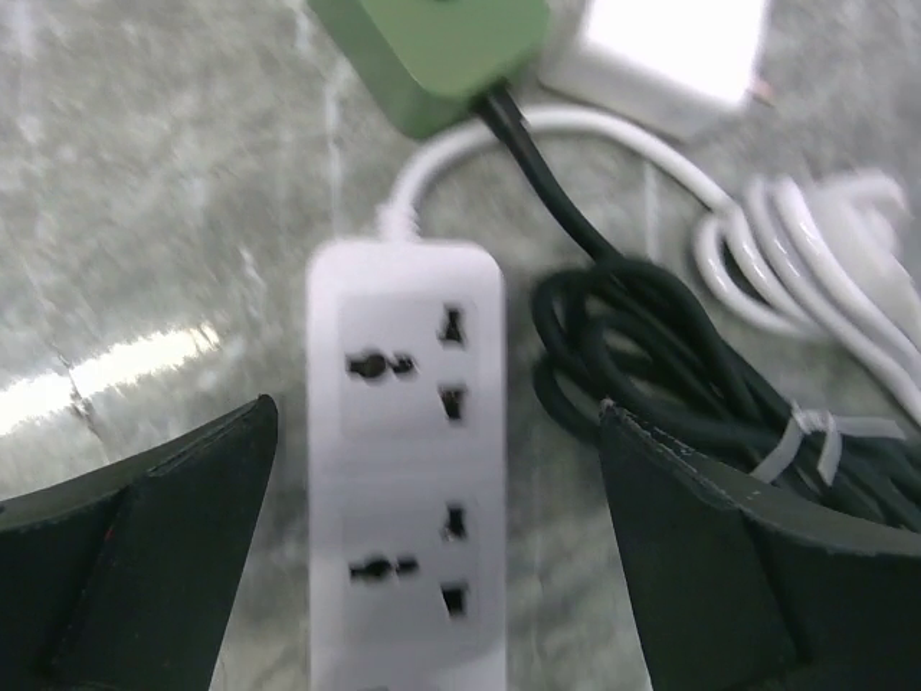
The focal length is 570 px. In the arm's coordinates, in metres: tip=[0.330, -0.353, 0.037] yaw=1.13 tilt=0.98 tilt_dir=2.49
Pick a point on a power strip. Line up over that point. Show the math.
Power strip: at (405, 315)
Going straight down, the gripper lands at: (436, 416)
Error right in the image: about -0.012 m
Error up in the image: about 0.024 m
Image right, in the arm's axes = (cos(yaw), sin(yaw)) = (cos(1.13), sin(1.13)) = (0.427, 0.904)
Image up, in the arm's axes = (-sin(yaw), cos(yaw)) = (-0.904, 0.427)
Move = error right * image right + error up * image up = -0.012 * (0.427, 0.904) + 0.024 * (-0.904, 0.427) = (-0.027, -0.001) m
Goal = tip + move = (0.330, -0.353) + (-0.027, -0.001) = (0.303, -0.354) m
Length of the move = sqrt((-0.027)^2 + (-0.001)^2) = 0.027 m
Lined up before the move (within 0.02 m)? 0.027 >= 0.02, so no
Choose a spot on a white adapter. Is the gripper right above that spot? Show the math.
White adapter: at (667, 64)
Going straight down, the gripper lands at: (436, 416)
Error right in the image: about 0.062 m
Error up in the image: about 0.100 m
Image right, in the arm's axes = (cos(yaw), sin(yaw)) = (cos(1.13), sin(1.13)) = (0.427, 0.904)
Image up, in the arm's axes = (-sin(yaw), cos(yaw)) = (-0.904, 0.427)
Move = error right * image right + error up * image up = 0.062 * (0.427, 0.904) + 0.100 * (-0.904, 0.427) = (-0.064, 0.099) m
Goal = tip + move = (0.330, -0.353) + (-0.064, 0.099) = (0.266, -0.254) m
Length of the move = sqrt((-0.064)^2 + 0.099^2) = 0.118 m
Lined up (within 0.02 m)? 0.118 >= 0.02, so no
